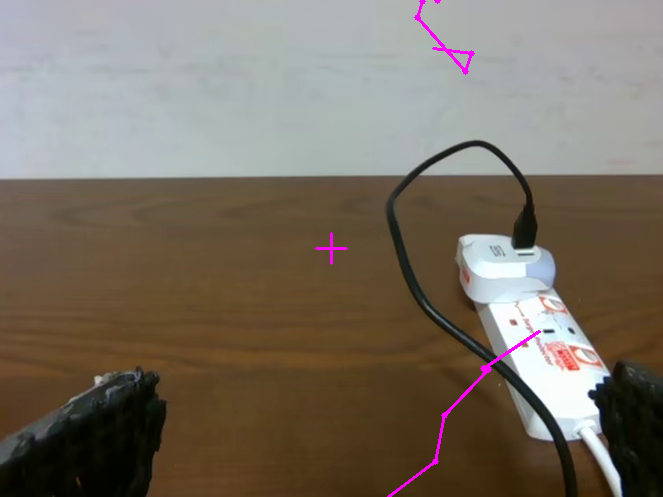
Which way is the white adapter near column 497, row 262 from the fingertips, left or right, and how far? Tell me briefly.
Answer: About 96mm to the right.
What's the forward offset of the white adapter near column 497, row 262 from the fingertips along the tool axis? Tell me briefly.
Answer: Approximately 233mm.
